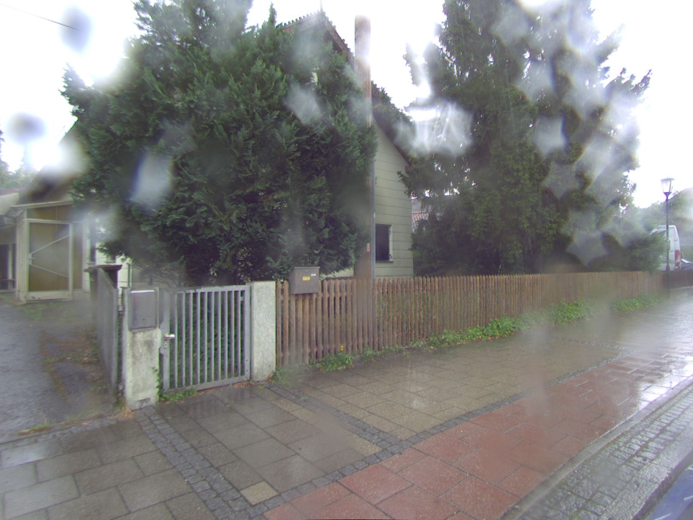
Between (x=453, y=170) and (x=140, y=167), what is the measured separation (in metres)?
8.50

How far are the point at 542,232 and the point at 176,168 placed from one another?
8.42m

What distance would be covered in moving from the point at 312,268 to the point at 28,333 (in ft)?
15.4

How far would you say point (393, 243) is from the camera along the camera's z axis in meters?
13.6

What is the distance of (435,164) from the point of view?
10.2m

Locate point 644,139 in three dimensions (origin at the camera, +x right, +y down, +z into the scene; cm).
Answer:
(637, -247, 903)

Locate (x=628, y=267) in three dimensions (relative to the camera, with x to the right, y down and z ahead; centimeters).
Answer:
(841, 22, 1262)

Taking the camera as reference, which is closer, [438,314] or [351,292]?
[351,292]

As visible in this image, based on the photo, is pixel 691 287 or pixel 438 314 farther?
pixel 691 287

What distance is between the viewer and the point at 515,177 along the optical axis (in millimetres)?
9189

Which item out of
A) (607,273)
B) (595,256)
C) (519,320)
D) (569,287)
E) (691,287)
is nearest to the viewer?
(519,320)

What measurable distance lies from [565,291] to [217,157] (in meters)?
8.42

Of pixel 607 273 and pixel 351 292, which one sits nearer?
pixel 351 292

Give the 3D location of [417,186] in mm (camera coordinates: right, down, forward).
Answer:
(1860, -1838, 11192)

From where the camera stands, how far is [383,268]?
13256 mm

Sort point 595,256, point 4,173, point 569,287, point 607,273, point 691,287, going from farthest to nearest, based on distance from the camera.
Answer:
point 4,173 → point 691,287 → point 595,256 → point 607,273 → point 569,287

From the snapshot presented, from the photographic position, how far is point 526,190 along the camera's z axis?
9206 millimetres

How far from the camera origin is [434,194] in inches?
444

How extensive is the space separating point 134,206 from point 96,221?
1.61 m

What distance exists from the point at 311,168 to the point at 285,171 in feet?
1.21

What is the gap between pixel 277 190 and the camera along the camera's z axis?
4954 millimetres

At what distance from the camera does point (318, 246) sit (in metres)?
6.57

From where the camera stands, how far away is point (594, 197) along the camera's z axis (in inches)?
393
